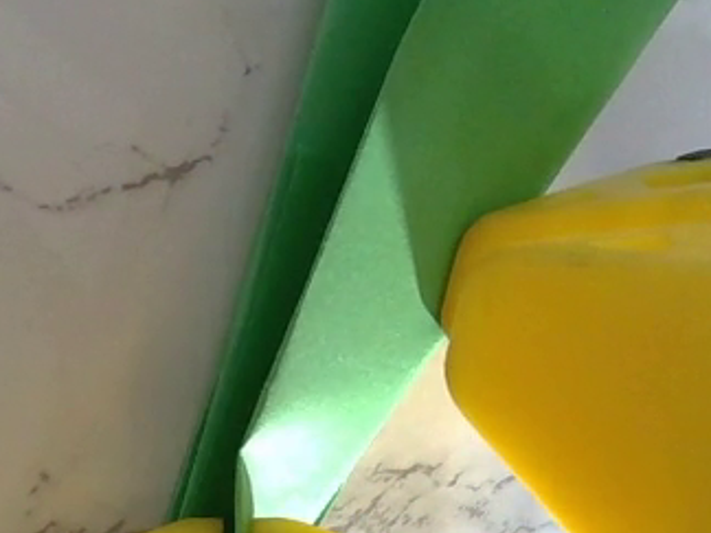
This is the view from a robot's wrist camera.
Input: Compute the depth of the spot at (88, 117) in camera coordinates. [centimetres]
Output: 7.3 centimetres
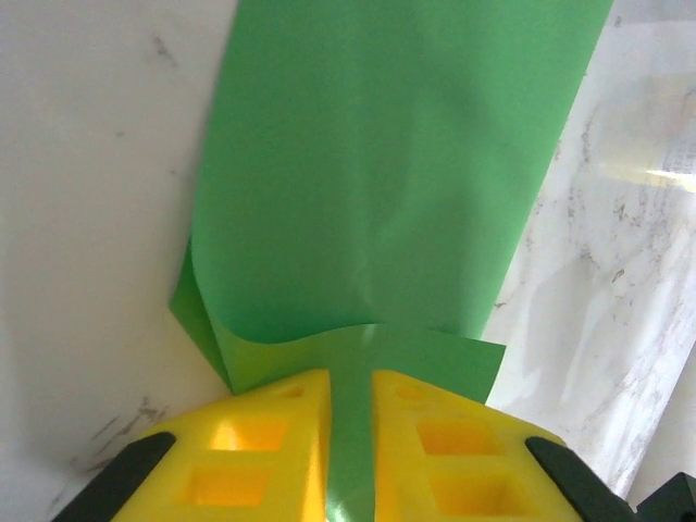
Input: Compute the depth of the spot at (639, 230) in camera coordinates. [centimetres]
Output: 21.3 centimetres
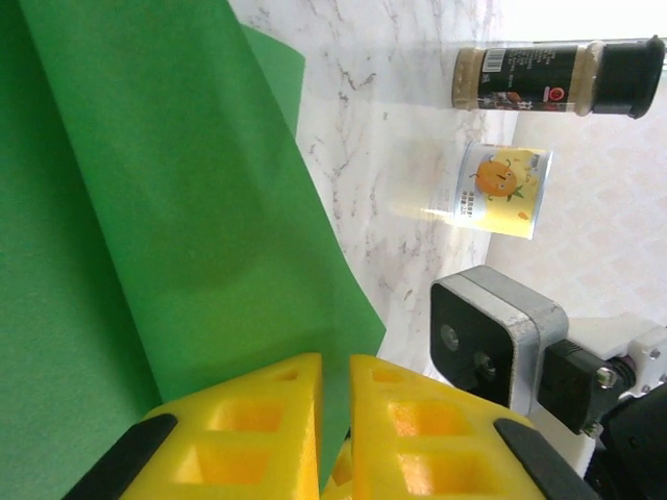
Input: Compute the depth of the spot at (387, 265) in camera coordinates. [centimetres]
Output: 21.3 centimetres
